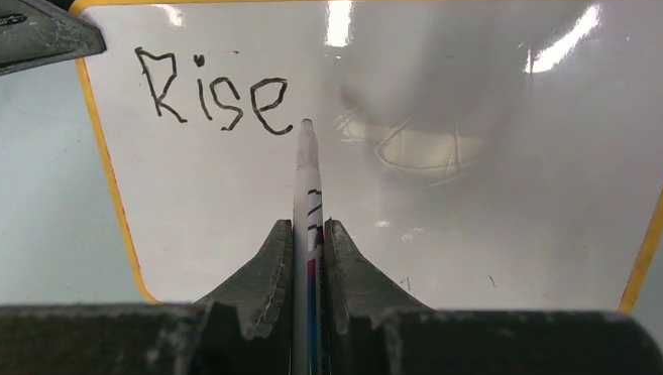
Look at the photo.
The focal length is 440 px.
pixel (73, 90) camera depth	43 cm
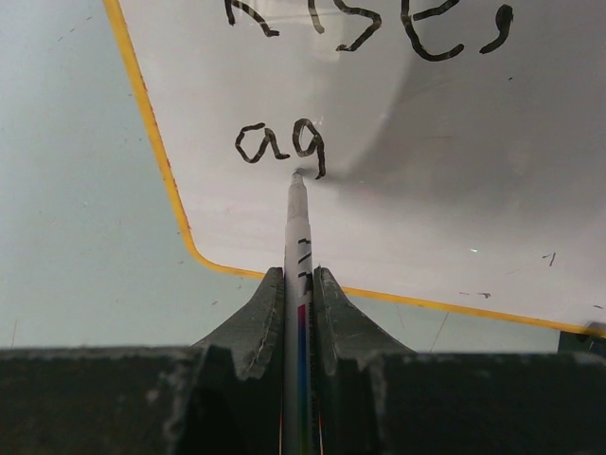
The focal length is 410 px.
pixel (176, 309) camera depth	27 cm
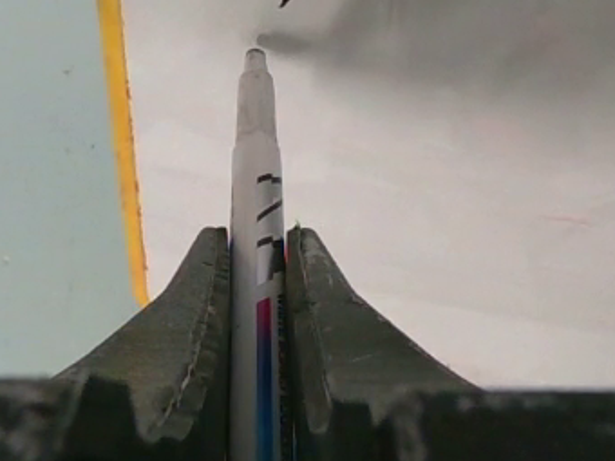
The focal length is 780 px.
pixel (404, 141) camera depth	19 cm
